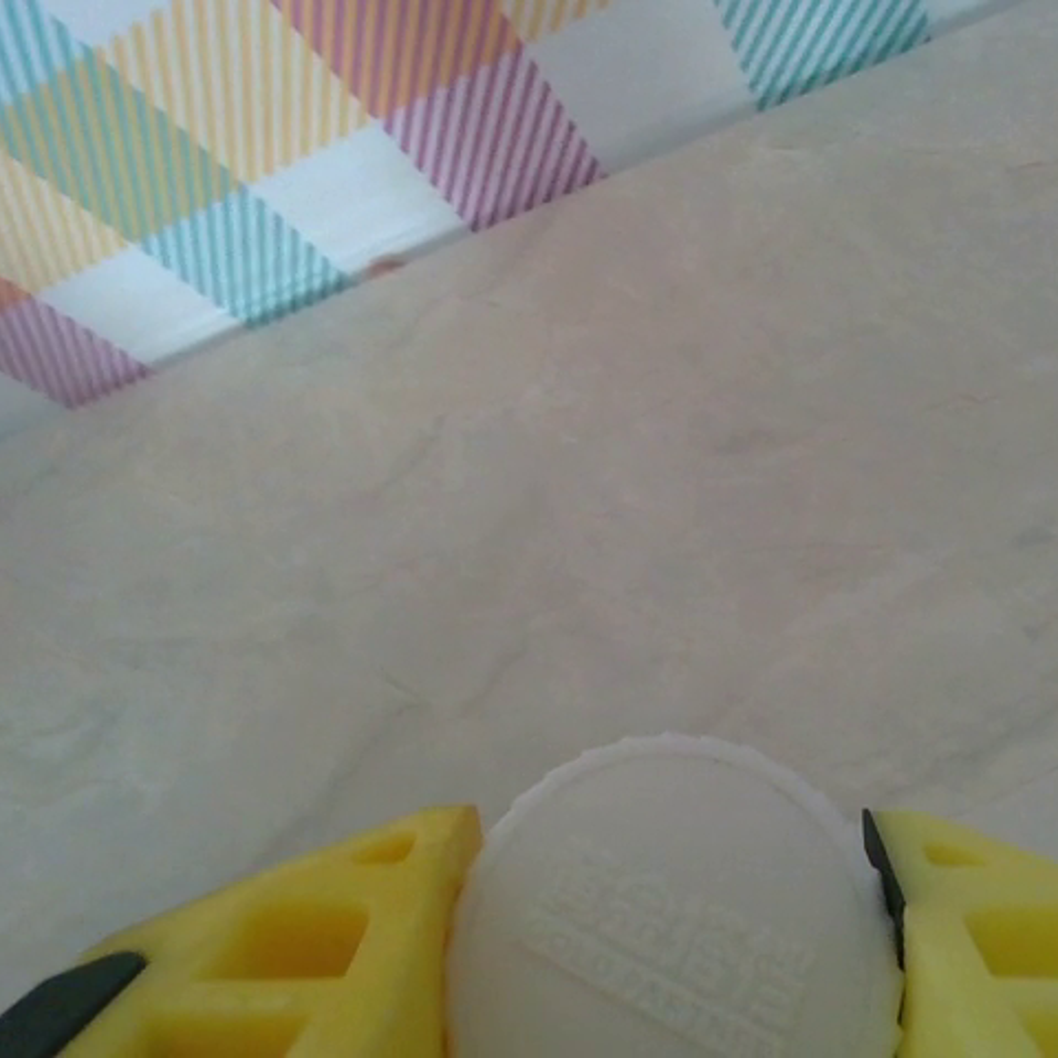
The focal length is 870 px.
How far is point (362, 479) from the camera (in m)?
0.456
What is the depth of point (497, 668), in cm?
37.6
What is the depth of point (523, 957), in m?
0.073
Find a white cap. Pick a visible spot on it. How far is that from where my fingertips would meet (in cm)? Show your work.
Where the fingertips would meet: pixel (669, 858), depth ≈ 9.3 cm
White cap: pixel (673, 902), depth ≈ 7.4 cm
Forward = object depth - fingertip depth = 7.4 - 9.3 = -1.9 cm
Right of the fingertips ≈ 0.0 cm
Down from the fingertips ≈ -0.3 cm
Total distance = √(forward² + right² + down²) = √((-1.9)² + 0.0² + (-0.3)²) = 1.9 cm
